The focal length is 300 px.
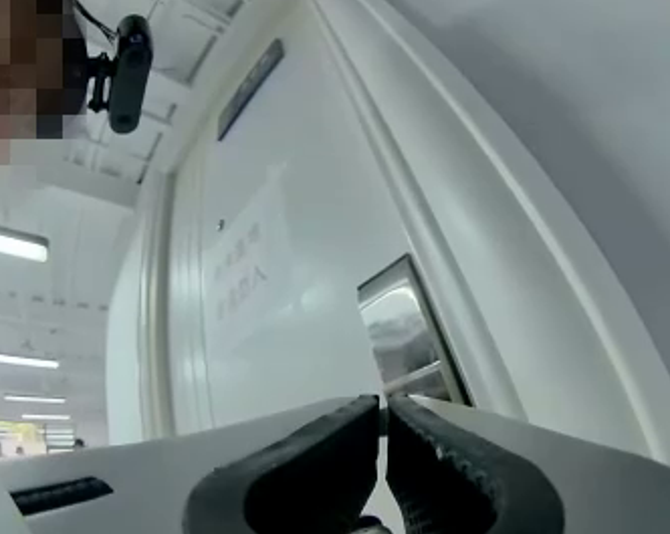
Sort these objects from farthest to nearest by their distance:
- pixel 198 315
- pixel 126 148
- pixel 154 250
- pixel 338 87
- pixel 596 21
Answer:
pixel 126 148 > pixel 154 250 > pixel 198 315 > pixel 338 87 > pixel 596 21

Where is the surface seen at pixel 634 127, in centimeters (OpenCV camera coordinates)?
(19.0, -8.8, 12.9)

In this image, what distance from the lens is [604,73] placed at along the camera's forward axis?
0.142m

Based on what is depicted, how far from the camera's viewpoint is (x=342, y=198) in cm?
35.4

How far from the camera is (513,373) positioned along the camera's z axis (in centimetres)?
16.2

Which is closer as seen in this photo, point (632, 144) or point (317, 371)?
point (632, 144)

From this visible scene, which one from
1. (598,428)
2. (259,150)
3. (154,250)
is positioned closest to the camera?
(598,428)

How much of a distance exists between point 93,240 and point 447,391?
2.035 metres

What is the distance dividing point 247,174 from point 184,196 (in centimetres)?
42.0

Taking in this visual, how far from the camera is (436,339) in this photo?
232 millimetres

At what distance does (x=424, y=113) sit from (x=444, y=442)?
0.239 m

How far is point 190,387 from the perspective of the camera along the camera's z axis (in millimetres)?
638

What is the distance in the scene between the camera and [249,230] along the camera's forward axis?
0.520 metres

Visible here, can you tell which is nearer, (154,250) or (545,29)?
(545,29)

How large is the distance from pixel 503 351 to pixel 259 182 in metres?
0.473

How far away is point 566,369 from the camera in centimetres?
13.3

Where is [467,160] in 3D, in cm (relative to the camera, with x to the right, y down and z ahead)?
(9.2, -7.5, 19.2)

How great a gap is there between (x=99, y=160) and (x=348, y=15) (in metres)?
1.547

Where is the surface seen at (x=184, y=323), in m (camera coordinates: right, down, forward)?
(-0.364, 0.138, 0.708)

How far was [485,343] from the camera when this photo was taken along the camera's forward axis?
7.09 inches

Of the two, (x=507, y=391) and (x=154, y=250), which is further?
(x=154, y=250)

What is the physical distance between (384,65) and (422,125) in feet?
0.350

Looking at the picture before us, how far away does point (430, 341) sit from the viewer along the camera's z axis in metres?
0.236
